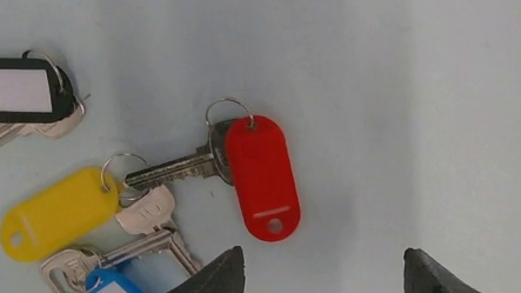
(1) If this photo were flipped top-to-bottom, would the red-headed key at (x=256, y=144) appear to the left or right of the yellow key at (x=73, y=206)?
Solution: right
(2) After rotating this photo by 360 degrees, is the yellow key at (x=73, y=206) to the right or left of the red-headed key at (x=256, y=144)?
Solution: left
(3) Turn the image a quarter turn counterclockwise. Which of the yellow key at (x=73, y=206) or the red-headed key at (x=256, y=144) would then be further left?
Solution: the red-headed key
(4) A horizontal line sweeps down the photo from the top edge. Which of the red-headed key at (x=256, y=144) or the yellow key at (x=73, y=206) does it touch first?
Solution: the red-headed key
